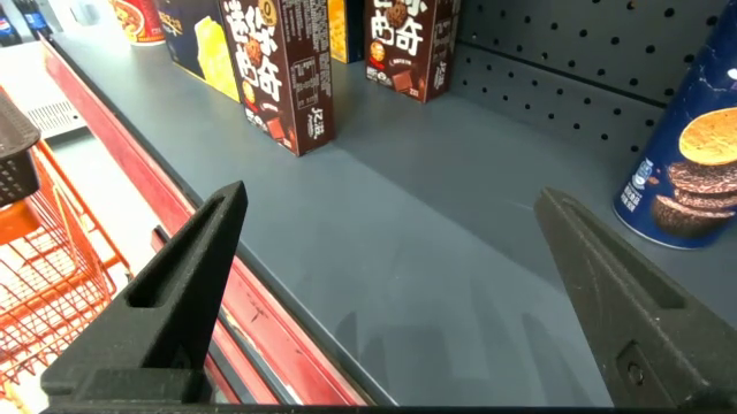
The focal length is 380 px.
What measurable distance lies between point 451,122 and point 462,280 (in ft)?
0.631

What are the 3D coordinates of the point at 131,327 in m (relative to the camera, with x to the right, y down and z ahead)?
(-0.044, 0.023, 0.071)

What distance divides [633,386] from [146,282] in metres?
0.106

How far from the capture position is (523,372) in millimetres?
208

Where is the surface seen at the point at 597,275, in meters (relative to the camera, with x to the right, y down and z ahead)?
(0.055, 0.017, 0.092)

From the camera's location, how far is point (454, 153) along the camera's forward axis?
348 mm

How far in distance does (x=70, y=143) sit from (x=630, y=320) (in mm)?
1839

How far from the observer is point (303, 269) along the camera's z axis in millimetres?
254

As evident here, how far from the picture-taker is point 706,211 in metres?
0.249

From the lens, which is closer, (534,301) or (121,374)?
(121,374)

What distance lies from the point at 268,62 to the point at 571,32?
25.2 cm

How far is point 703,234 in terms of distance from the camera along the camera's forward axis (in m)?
0.260

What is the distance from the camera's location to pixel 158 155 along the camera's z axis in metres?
0.348

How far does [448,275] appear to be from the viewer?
25.2 centimetres

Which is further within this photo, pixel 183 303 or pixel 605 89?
pixel 605 89

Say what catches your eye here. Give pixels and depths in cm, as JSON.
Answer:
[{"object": "blue cookie canister", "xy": [691, 150], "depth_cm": 23.5}, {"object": "grey shelf board", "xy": [438, 265], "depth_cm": 25.8}]

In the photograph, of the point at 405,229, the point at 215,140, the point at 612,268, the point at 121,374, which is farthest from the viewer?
the point at 215,140

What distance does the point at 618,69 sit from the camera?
12.16 inches
